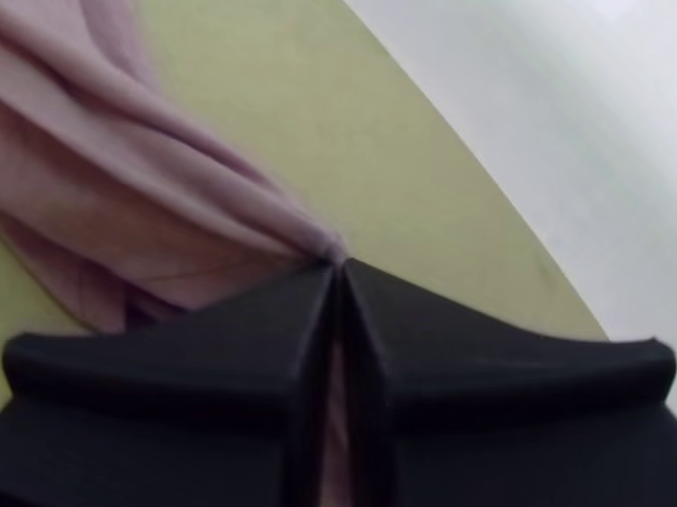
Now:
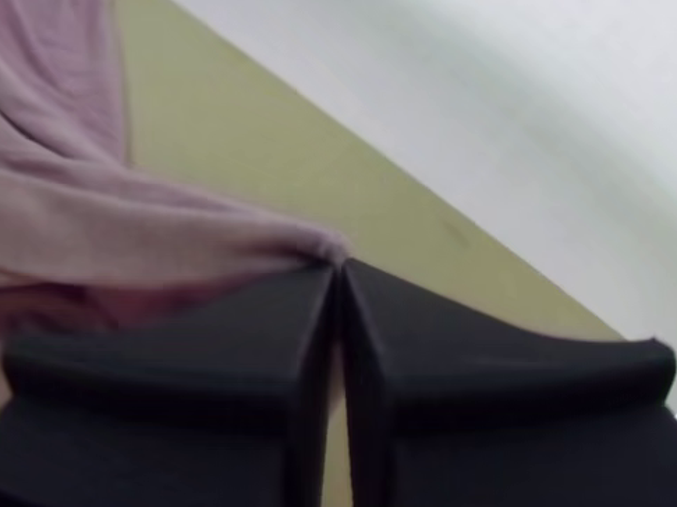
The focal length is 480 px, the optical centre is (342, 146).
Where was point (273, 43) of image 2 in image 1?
[404, 48]
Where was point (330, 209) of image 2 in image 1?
[445, 213]
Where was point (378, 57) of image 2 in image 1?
[505, 88]
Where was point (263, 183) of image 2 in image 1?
[390, 167]
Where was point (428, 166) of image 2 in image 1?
[523, 207]
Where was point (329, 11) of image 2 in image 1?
[469, 31]
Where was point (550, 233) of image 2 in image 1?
[619, 302]
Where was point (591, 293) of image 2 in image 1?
hidden
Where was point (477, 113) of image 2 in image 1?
[584, 166]
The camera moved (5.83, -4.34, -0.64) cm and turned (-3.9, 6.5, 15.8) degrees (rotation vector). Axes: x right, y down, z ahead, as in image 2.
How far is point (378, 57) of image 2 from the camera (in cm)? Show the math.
Match in image 1: (505, 88)
Lens distortion: too large to triangulate
Depth by eye ≈ 56.6 cm
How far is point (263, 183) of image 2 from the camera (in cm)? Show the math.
Match in image 1: (390, 167)
Lens distortion: small
Without the rotation = (390, 167) rotated by (3.9, -6.5, -15.8) degrees = (335, 128)
Disparity in x = 335 - 263 = 72 px
Pixels from centre = 335 - 342 = -7 px
Depth = (focal length × move right - pixels from centre × move ahead) / disparity = (480 × 5.83 - (-7) × (-0.64)) / 72 = (2798.4 - 4.48) / 72 = 2793.92 / 72 = 38.8 cm
